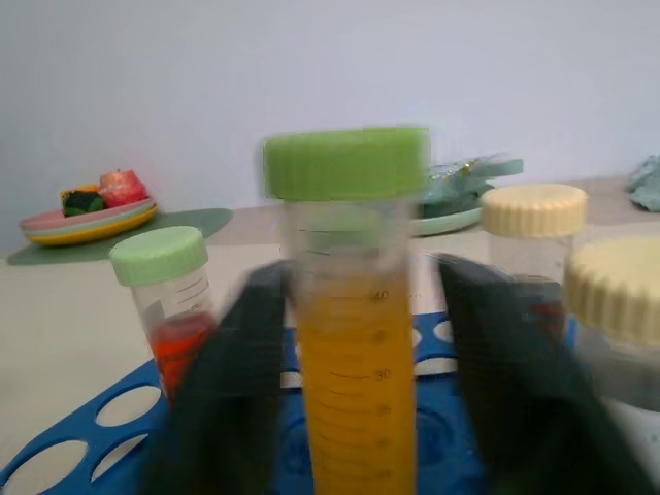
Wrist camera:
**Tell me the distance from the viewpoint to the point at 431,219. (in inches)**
Around 17.9 inches.

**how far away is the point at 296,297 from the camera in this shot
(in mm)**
The camera is 95 millimetres from the point at 296,297.

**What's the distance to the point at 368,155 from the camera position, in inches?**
The depth is 3.0 inches.

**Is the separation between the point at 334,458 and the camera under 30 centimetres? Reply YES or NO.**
YES.

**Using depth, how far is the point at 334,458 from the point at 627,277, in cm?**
Close to 8.3 centimetres.

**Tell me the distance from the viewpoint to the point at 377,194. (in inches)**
I'd say 3.0 inches.

